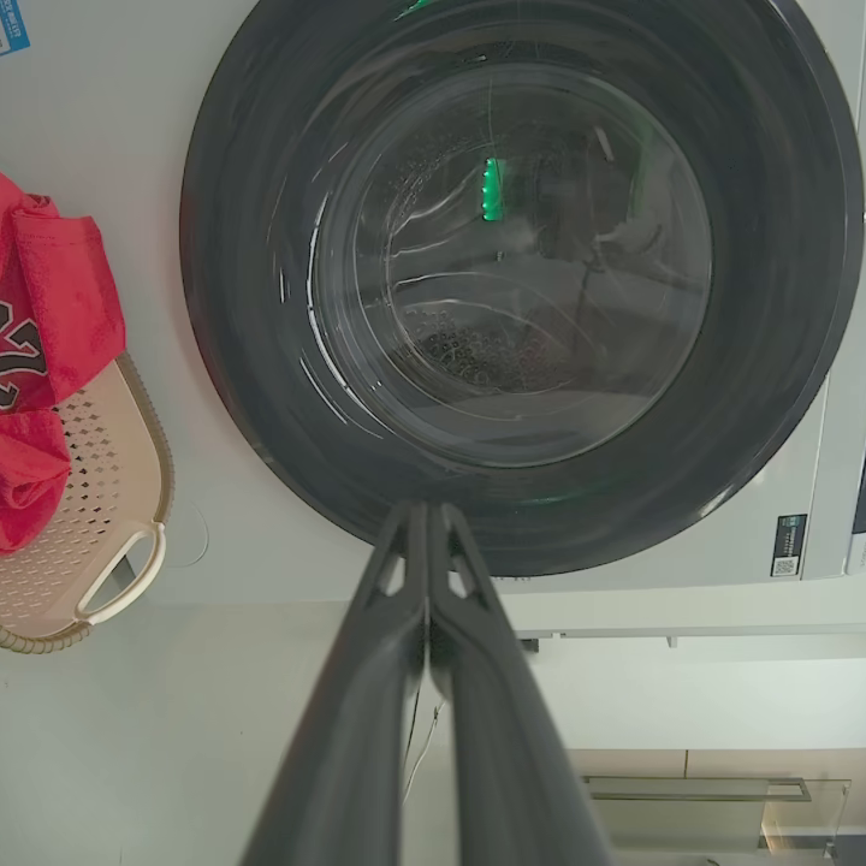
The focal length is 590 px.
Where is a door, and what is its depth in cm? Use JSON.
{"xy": [521, 278], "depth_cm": 48.8}
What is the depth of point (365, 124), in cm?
41.7
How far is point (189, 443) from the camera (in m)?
0.531
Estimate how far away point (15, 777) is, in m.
0.500
